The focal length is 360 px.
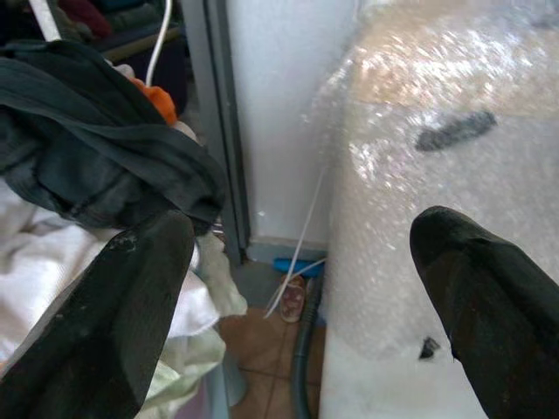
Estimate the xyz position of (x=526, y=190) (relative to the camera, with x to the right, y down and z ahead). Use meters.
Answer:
(0.189, -0.014, 0.268)

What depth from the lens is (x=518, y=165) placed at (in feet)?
0.858

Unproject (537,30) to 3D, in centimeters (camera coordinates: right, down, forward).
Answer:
(16.8, -11.6, 22.7)

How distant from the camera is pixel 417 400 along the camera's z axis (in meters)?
0.523

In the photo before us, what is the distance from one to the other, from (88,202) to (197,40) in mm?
664

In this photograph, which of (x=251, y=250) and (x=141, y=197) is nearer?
(x=141, y=197)

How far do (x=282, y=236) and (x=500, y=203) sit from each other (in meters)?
0.890

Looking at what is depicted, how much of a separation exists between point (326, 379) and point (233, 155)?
59.4cm

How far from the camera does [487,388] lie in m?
0.070

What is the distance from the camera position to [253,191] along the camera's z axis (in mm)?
1063

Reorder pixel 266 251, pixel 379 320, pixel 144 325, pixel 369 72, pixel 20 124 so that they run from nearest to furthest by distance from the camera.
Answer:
1. pixel 144 325
2. pixel 20 124
3. pixel 369 72
4. pixel 379 320
5. pixel 266 251

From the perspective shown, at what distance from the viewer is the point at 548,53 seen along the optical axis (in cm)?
22.9

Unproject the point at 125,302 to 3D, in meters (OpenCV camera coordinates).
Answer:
(-0.027, 0.017, 0.062)

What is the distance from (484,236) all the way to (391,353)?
0.387m

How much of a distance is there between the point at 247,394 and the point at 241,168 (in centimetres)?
58.4

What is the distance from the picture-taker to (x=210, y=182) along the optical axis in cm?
29.0

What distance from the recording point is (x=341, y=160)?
31.2 cm

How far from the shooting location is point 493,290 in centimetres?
6.7

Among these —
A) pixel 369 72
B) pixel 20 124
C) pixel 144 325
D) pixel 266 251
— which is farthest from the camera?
pixel 266 251

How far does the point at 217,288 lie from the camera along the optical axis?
35.6cm

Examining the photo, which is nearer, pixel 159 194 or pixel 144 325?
pixel 144 325

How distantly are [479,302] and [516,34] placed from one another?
0.784ft
